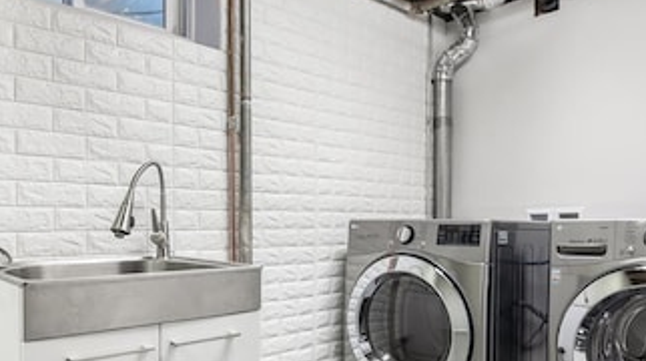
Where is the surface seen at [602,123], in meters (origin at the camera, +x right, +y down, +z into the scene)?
(1.52, -0.30, 2.97)

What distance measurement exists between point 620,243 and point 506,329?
0.64 m

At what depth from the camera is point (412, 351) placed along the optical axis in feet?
8.49

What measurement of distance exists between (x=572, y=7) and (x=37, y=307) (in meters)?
3.05

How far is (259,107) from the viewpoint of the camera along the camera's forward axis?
8.58 feet

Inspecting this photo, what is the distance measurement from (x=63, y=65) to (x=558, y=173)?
2.56 meters

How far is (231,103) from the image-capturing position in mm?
2483

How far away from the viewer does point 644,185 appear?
2802 mm

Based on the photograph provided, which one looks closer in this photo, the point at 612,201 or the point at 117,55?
the point at 117,55

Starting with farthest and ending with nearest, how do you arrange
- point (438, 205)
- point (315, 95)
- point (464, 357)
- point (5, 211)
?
point (438, 205) → point (315, 95) → point (464, 357) → point (5, 211)

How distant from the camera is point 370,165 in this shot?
10.3 feet

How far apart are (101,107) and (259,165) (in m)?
0.74

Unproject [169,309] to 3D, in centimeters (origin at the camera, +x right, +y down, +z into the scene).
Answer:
(-44, 38, 155)

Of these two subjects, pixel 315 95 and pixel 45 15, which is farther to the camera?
pixel 315 95

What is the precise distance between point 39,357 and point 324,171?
1.77 meters

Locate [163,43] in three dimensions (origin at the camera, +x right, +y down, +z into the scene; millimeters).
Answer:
(-646, -546, 2302)

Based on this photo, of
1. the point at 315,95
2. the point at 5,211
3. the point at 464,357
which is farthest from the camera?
the point at 315,95

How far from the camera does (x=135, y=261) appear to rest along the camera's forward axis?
6.81ft

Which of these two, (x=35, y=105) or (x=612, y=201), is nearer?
(x=35, y=105)

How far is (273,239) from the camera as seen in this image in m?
2.60

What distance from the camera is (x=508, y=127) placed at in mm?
3335

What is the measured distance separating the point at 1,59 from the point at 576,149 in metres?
2.77

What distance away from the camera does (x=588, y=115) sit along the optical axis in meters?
3.02
